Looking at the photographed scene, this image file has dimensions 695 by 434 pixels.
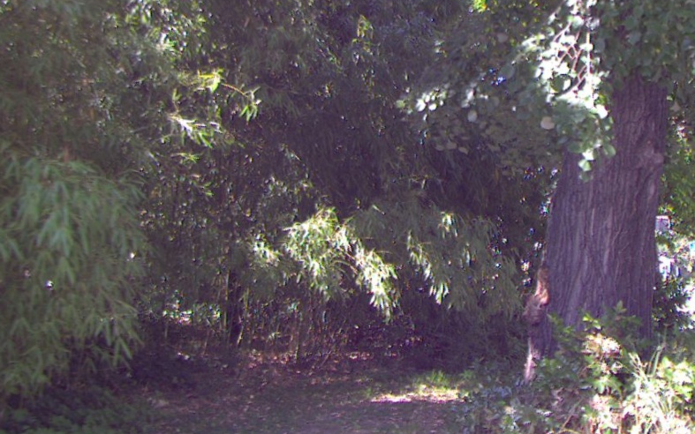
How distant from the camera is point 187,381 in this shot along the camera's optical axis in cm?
844

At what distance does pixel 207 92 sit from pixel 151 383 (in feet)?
9.03

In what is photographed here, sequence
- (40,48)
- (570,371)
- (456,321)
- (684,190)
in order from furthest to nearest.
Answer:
(684,190) > (456,321) > (570,371) > (40,48)

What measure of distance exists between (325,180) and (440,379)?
2.60 m

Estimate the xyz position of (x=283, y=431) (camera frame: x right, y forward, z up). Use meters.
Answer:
(-0.47, 6.40, -1.54)

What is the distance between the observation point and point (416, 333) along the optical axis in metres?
13.4

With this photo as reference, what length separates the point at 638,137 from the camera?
21.0 feet

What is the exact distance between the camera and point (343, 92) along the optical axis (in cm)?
1070

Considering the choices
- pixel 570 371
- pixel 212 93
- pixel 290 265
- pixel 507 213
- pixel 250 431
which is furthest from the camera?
pixel 507 213

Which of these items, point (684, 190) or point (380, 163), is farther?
point (684, 190)

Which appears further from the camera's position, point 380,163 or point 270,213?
point 380,163

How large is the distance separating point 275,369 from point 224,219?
67.2 inches

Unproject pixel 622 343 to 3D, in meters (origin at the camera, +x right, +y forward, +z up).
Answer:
(1.92, 5.97, -0.85)

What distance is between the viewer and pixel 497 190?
41.4 ft

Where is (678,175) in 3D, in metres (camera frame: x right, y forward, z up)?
(5.75, 14.98, 0.70)

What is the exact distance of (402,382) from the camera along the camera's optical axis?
9358mm

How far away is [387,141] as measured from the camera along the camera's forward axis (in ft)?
34.5

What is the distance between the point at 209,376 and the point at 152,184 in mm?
1908

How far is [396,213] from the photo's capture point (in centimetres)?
916

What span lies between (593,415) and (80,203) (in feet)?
11.2

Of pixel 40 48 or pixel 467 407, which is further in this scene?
pixel 467 407

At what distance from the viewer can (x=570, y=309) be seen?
21.4ft

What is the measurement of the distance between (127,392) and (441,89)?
146 inches
